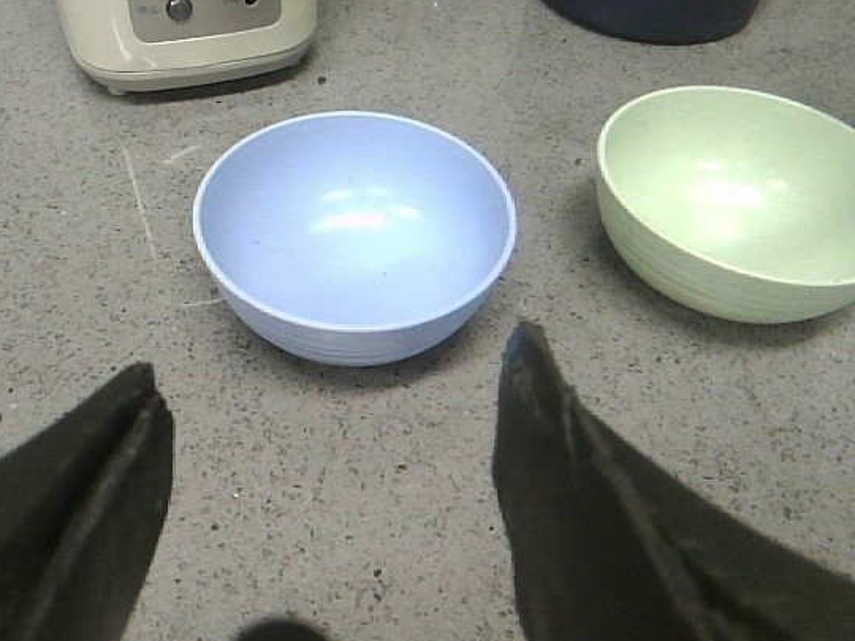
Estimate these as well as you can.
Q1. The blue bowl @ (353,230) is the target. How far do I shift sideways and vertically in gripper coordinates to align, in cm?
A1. Right: 0.6 centimetres and down: 5.0 centimetres.

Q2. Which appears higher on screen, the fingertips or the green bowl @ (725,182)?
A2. The green bowl @ (725,182).

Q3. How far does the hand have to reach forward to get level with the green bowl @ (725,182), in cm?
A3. 27.4 centimetres.

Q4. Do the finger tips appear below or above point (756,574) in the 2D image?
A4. Above.

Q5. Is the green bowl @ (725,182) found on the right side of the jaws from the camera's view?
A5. Yes.

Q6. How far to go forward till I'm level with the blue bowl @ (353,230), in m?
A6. 0.259 metres.

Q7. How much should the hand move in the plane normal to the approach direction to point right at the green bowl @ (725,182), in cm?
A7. Right: 18.9 centimetres and down: 3.1 centimetres.

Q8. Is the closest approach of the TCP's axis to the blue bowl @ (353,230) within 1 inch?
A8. No.

